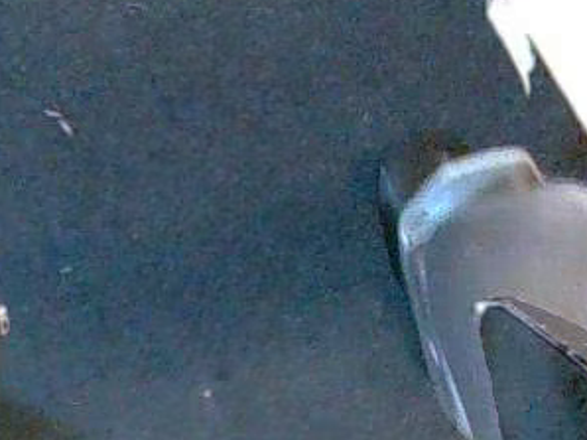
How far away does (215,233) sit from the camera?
2.098 feet

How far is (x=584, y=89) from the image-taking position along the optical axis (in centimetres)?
62.5

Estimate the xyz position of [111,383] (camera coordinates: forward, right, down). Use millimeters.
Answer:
(657, -153, 138)

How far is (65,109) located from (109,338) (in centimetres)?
19.2

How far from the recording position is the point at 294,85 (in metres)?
0.63

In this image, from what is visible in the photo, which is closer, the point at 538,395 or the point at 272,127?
the point at 538,395

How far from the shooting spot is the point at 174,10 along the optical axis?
62.5 cm

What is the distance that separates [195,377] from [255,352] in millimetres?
54

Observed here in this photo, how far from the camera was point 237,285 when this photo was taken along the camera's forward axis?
2.109 ft

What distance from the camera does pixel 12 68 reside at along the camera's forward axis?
0.63 m

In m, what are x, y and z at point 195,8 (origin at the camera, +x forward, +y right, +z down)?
(0.625, -0.078, -0.165)

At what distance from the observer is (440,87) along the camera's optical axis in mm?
625

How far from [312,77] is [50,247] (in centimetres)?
25.4

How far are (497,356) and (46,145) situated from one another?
577mm

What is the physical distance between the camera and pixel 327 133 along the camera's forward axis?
2.064 feet

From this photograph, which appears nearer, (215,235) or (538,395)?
(538,395)

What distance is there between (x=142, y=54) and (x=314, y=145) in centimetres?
15.4

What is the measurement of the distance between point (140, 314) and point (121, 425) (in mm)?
97

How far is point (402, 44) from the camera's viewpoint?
24.52 inches

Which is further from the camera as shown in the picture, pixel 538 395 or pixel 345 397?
pixel 345 397

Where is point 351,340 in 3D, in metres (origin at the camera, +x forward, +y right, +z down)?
(0.643, 0.044, 0.095)
